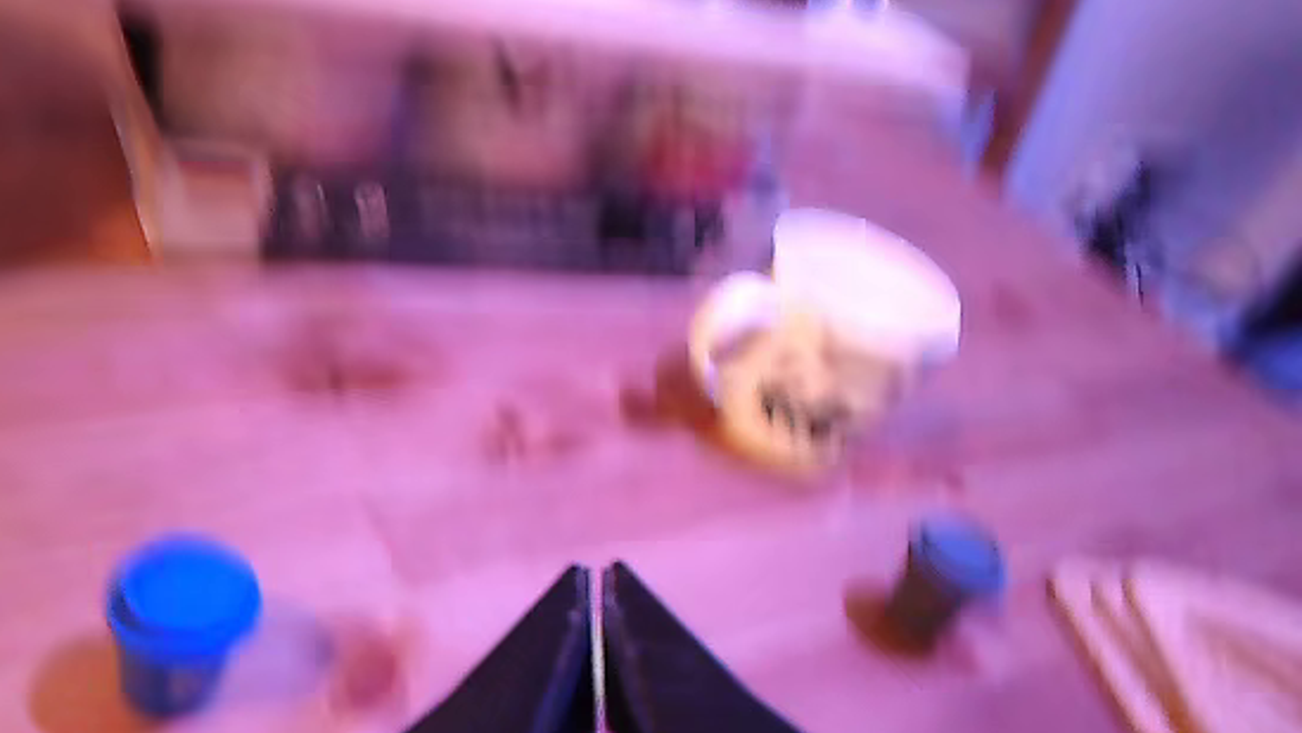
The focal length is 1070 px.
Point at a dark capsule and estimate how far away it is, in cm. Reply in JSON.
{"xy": [947, 575], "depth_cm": 38.2}
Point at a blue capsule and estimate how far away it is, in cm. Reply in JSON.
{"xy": [181, 617], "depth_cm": 26.5}
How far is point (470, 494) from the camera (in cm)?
39.3
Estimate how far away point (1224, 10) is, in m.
1.344
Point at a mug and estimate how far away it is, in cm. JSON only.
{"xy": [826, 347], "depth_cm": 42.9}
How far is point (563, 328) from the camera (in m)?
0.499
